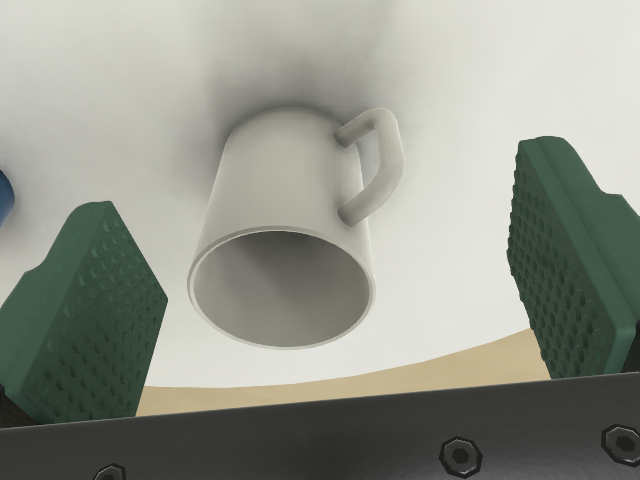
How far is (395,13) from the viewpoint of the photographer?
0.26 m

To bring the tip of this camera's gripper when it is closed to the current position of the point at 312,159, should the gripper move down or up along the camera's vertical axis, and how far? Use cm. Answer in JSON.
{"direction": "up", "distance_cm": 3.8}

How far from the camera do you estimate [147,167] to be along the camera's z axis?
325 mm

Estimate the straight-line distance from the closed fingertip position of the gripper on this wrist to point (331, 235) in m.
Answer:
0.09

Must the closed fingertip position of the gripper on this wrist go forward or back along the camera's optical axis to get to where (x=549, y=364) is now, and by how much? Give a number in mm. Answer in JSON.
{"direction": "back", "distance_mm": 23}

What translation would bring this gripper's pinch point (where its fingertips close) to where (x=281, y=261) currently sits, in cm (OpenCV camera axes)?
(-2.4, 1.6, 18.9)

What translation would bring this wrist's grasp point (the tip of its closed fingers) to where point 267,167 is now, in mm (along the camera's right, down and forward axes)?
(-25, -33, 118)

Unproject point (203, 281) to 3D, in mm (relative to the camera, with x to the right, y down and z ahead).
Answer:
(-59, 21, 262)

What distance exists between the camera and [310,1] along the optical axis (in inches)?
10.08

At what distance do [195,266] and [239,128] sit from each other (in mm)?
100

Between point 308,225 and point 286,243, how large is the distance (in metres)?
0.11

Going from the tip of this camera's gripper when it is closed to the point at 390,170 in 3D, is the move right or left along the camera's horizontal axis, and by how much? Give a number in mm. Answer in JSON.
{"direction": "right", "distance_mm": 31}

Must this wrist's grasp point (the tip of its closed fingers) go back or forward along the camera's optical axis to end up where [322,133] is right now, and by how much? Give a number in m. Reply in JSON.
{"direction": "forward", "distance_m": 0.149}

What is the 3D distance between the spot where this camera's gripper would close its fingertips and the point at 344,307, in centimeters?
15.1

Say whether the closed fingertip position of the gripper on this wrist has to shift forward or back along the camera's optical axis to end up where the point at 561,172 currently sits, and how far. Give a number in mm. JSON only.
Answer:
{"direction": "back", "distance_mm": 30}

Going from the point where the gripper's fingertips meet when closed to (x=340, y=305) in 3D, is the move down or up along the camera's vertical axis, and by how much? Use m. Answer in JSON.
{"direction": "down", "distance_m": 0.038}

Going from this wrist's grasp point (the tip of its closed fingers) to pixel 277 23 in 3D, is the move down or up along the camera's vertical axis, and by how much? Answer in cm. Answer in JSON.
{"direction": "up", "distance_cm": 10.8}

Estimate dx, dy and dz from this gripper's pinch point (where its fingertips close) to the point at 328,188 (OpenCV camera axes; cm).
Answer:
(0.4, -2.2, 11.4)

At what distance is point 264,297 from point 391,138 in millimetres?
119

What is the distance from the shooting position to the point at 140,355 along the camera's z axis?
0.13 m
